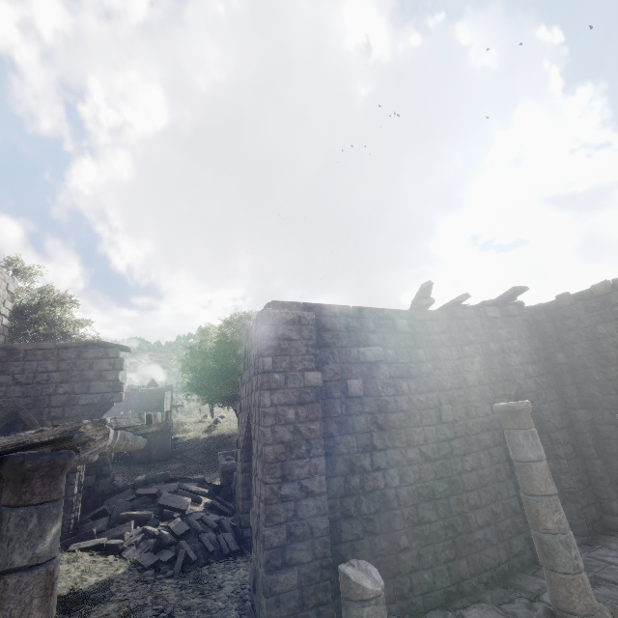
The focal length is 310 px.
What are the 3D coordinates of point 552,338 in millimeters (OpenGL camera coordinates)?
(8310, -1004, -10531)

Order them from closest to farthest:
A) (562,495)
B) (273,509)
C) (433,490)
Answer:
(273,509)
(433,490)
(562,495)

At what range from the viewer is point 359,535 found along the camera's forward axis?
262 inches

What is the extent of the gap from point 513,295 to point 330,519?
372 inches

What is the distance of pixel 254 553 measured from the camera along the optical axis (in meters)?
6.46

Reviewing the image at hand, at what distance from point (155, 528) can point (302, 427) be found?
7.25 metres

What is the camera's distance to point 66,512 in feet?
32.9

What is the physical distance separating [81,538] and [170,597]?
5.15 metres

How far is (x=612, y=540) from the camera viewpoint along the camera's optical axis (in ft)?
27.4

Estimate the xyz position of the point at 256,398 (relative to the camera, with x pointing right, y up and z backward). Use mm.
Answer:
(-1213, -2060, -7125)

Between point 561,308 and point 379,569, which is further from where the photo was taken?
point 561,308

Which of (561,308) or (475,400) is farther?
(561,308)

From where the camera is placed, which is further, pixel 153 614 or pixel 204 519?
pixel 204 519

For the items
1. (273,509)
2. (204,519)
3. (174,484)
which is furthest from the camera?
(174,484)

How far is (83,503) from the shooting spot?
1252cm

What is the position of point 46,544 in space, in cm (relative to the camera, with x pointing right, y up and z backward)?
(-247, -222, -291)

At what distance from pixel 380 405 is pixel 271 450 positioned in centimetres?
303

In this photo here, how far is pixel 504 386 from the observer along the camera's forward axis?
31.2 ft

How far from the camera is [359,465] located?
23.3ft

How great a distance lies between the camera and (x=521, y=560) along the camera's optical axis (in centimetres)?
772

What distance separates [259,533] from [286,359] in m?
3.48

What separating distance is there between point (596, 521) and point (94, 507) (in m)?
17.5

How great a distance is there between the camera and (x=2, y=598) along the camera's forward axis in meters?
2.66
